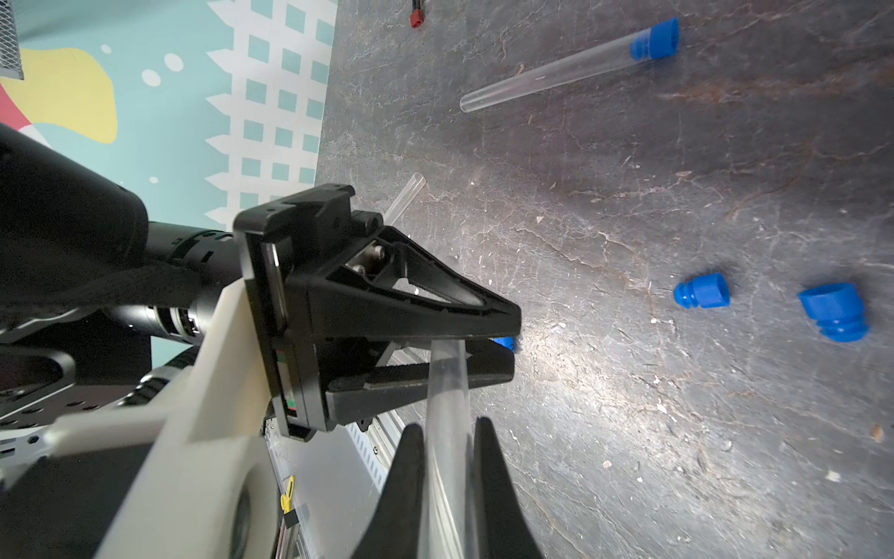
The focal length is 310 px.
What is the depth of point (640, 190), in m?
0.19
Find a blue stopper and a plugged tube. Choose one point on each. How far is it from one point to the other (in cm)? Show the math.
Blue stopper: pixel (706, 292), depth: about 15.8 cm
Plugged tube: pixel (647, 45), depth: about 17.5 cm
Difference in the image plane: about 12.9 cm
Depth difference = 17.5 - 15.8 = 1.7 cm
Total distance = sqrt(difference in the image plane^2 + depth difference^2) = sqrt(12.9^2 + 1.7^2) = 13.0 cm
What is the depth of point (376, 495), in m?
0.44
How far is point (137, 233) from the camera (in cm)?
13.6
